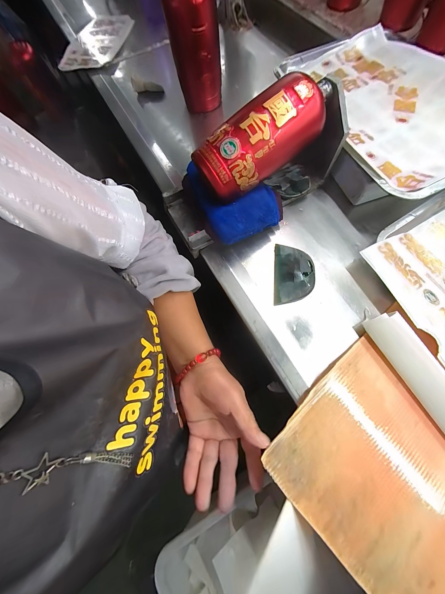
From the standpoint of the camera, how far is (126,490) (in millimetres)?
211

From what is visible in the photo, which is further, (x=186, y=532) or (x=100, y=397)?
(x=186, y=532)

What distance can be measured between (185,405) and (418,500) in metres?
0.255

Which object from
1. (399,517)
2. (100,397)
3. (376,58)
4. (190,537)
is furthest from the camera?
(190,537)

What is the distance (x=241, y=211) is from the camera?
296mm

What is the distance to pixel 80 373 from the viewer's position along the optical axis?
0.511ft

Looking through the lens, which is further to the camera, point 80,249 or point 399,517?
point 399,517

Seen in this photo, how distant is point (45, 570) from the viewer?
16.7cm

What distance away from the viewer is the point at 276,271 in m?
0.325

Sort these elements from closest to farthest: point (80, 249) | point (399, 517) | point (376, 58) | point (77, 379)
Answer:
1. point (77, 379)
2. point (80, 249)
3. point (399, 517)
4. point (376, 58)

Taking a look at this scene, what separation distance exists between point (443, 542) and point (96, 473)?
31.8 cm

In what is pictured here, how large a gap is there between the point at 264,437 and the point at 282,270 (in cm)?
20.7

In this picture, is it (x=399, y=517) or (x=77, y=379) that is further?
(x=399, y=517)

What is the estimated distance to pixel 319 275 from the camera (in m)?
0.318

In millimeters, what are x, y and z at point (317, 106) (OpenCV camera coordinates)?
(111, -223, 243)

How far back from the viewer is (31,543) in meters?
0.158

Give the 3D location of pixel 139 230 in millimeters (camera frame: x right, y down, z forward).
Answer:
(-101, -85, 276)

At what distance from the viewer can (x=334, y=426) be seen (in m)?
0.257

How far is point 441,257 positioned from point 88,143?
1144mm

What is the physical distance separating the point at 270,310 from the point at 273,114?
0.238 meters

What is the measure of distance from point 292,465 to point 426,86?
601 millimetres

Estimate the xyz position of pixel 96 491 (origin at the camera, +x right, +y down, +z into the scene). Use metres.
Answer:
(-0.096, 0.147, 0.191)

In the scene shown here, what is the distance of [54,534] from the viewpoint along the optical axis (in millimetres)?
170
